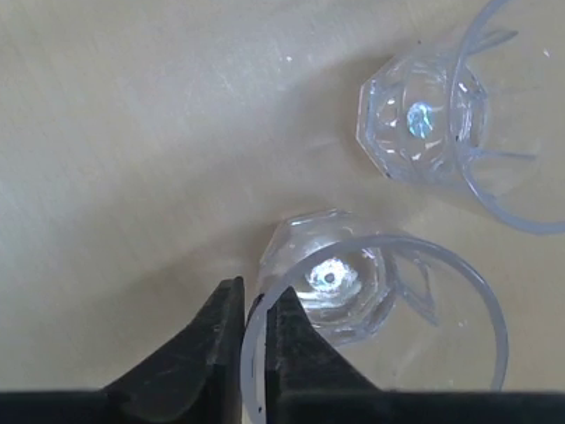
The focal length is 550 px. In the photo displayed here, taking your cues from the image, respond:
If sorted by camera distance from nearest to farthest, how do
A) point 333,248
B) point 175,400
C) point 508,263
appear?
point 175,400, point 333,248, point 508,263

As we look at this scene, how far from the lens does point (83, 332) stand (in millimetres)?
174

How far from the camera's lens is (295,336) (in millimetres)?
101

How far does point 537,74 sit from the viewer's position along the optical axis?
213 mm

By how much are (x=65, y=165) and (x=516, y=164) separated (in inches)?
6.52

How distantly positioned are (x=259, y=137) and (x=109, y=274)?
6.6 cm

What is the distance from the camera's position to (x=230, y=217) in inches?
7.25

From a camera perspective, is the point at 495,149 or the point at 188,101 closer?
the point at 188,101

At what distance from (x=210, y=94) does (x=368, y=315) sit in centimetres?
9.8

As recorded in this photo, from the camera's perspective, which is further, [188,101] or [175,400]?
[188,101]

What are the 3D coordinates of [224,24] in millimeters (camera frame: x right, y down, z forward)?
(-19, -60, 177)

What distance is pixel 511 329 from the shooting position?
0.734 ft

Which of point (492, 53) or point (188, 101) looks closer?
point (188, 101)

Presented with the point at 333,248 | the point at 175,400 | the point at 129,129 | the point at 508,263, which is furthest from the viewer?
the point at 508,263

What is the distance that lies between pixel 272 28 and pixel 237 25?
0.038 ft

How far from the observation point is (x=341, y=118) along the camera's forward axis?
0.19 m

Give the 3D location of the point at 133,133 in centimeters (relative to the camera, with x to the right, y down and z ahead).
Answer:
(-4.7, -2.4, 17.2)

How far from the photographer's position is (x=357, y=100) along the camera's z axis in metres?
0.19

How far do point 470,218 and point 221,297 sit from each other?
0.12 meters

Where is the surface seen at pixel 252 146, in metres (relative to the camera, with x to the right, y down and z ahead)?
(-0.010, -0.022, 0.184)

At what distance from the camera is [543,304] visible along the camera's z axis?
227mm

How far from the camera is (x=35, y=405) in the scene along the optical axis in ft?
0.11

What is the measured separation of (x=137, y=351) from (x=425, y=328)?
0.11m
